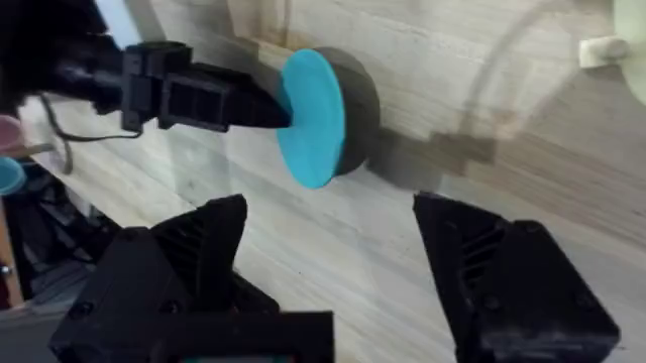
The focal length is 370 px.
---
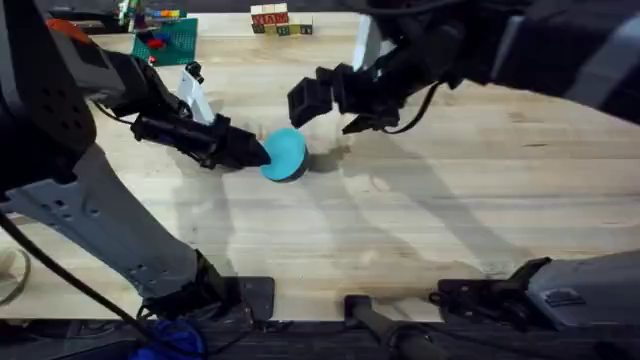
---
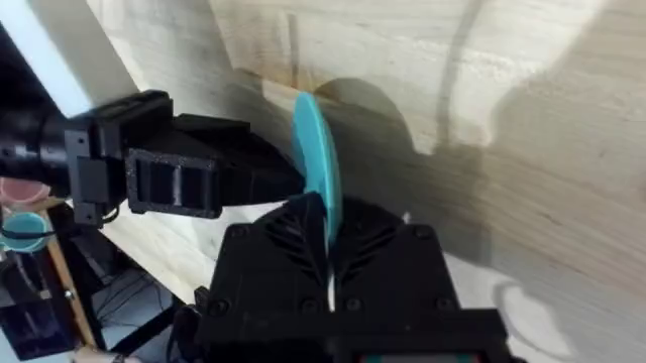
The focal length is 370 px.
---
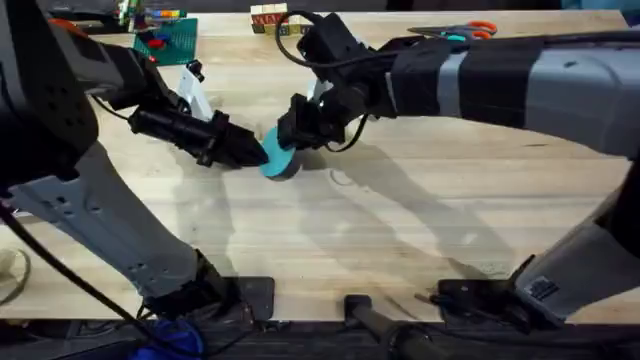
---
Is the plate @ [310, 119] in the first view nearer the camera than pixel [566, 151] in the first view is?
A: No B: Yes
A
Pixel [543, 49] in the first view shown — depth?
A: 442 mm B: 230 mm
B
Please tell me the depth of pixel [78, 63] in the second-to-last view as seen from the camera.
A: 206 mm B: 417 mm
A
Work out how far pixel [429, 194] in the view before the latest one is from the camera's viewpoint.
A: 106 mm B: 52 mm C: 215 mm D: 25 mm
C
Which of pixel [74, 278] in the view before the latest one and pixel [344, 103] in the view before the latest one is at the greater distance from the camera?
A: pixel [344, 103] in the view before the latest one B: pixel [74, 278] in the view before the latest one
B
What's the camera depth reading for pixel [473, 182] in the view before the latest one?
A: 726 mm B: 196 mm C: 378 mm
B
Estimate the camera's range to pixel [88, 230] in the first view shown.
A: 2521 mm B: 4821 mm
A
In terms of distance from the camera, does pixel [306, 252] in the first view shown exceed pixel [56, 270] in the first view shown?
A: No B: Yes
A
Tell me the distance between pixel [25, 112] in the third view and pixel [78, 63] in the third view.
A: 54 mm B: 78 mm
A
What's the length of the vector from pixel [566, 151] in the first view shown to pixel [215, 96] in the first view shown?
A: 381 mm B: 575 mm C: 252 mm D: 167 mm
C
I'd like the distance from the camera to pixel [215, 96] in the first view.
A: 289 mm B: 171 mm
A
